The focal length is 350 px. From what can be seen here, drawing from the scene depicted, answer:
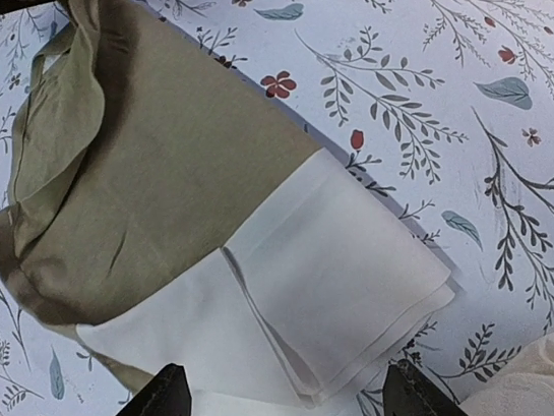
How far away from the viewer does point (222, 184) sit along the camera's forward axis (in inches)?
6.08

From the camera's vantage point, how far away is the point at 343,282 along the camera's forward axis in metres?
0.140

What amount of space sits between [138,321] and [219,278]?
1.78 inches

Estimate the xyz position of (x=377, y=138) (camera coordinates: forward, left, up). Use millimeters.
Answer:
(152, -46, 32)

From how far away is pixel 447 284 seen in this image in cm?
13.5

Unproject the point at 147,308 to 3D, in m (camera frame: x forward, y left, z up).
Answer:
(0.148, 0.060, -0.046)

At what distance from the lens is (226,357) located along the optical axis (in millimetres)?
142

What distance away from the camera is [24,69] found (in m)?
0.204

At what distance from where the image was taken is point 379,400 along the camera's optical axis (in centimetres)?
13.0

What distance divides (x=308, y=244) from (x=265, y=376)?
0.061 m

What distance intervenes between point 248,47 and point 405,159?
100mm

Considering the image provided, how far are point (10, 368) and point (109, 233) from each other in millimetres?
124

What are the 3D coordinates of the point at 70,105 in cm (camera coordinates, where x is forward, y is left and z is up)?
(17.4, 12.2, 6.0)

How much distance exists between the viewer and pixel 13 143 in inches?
7.40

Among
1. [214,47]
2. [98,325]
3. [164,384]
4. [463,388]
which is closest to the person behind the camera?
[164,384]

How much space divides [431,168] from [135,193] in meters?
0.141

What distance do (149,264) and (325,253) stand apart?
8.1 centimetres

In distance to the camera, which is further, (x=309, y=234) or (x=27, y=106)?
(x=27, y=106)

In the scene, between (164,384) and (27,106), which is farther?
(27,106)

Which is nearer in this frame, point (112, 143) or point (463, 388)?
point (463, 388)

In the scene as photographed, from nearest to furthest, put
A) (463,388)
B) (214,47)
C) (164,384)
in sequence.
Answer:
(164,384) < (463,388) < (214,47)

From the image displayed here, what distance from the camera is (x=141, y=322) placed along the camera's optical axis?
0.481ft

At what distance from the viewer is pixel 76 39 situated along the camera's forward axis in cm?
17.6
